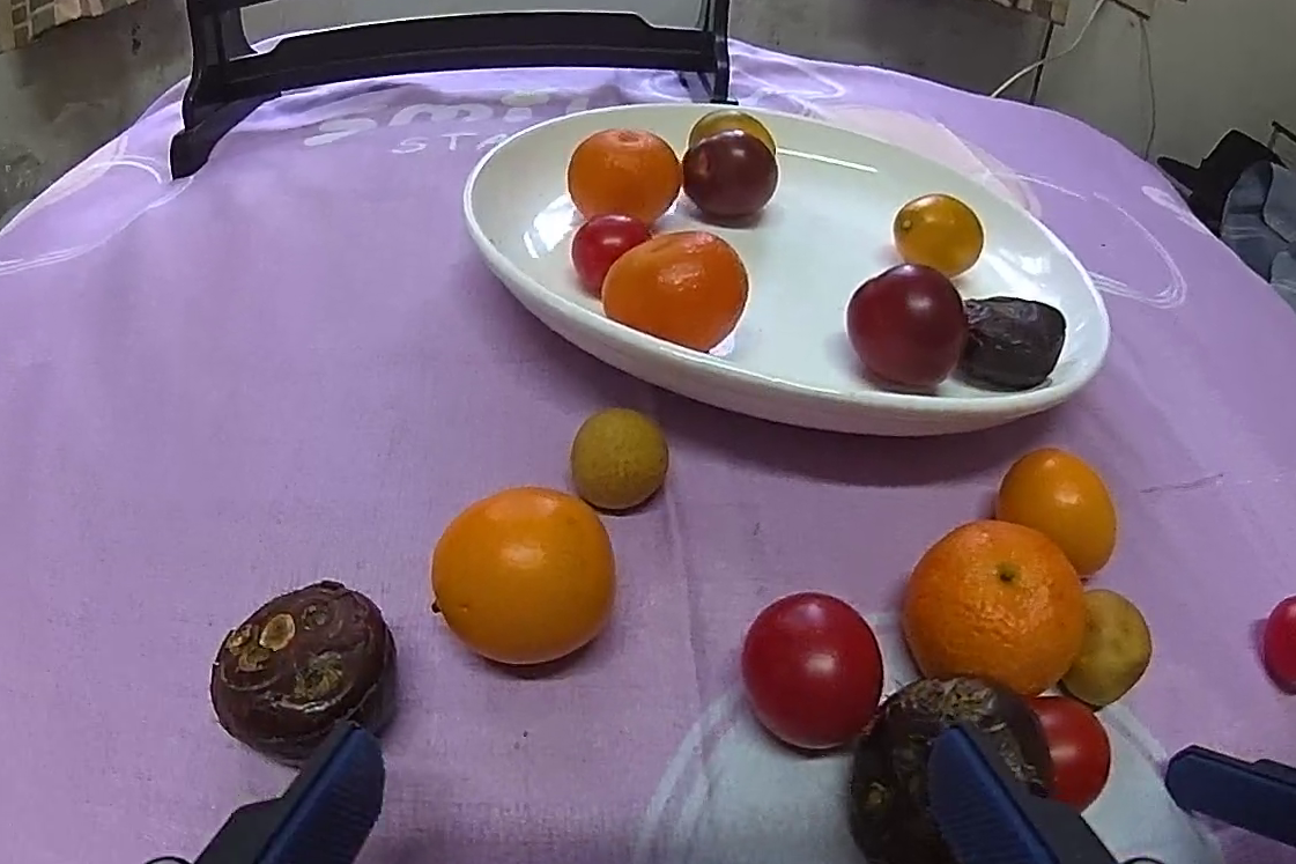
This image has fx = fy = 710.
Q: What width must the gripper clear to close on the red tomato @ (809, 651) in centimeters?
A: 2.8
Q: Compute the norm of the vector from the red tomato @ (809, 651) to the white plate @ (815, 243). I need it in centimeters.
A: 21.3
